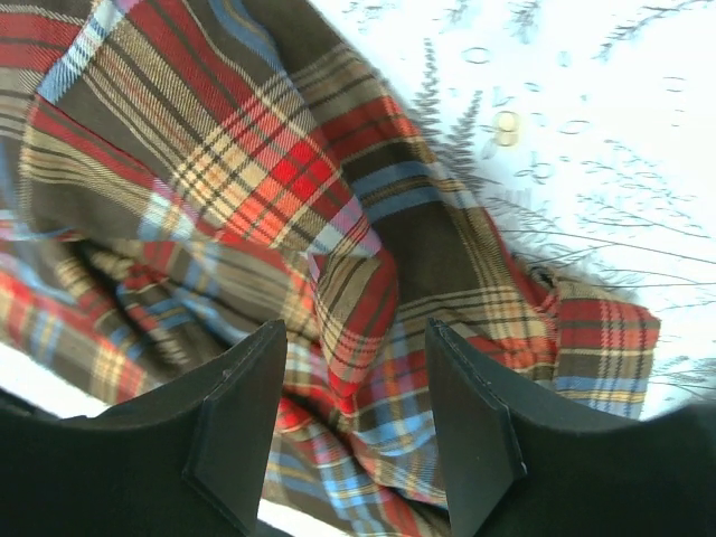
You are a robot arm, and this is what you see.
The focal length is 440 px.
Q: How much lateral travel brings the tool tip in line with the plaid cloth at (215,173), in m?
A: 0.050 m left.
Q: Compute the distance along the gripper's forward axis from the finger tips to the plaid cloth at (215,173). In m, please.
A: 0.048 m.
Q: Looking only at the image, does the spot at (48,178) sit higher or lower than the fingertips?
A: Higher.
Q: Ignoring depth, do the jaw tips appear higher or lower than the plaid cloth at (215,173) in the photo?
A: Lower.
